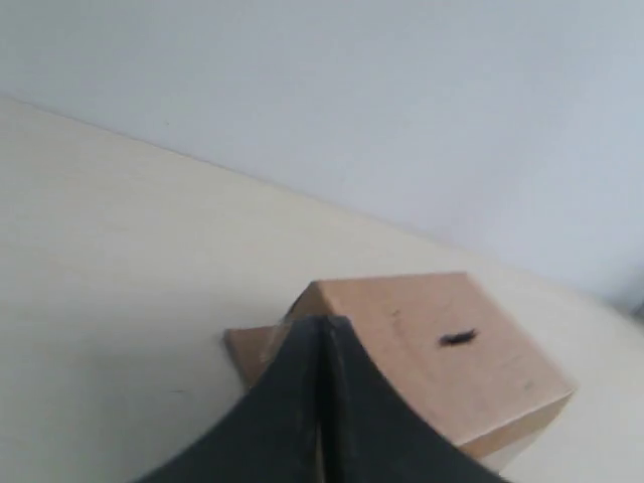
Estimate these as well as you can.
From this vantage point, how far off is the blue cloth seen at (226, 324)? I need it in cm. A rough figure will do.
Not found
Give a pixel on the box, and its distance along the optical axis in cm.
(443, 377), 31 centimeters
